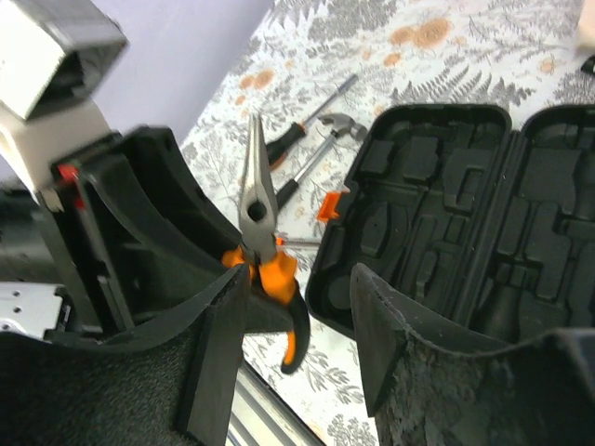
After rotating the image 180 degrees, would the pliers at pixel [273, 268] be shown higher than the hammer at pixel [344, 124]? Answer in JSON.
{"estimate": "yes"}

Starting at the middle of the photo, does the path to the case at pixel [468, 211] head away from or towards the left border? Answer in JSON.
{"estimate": "away from"}

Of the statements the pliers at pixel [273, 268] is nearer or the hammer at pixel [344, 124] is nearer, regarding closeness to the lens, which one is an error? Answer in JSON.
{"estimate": "the hammer is nearer"}

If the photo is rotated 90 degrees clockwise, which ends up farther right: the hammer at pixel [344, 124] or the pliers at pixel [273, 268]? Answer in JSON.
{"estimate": "the hammer"}

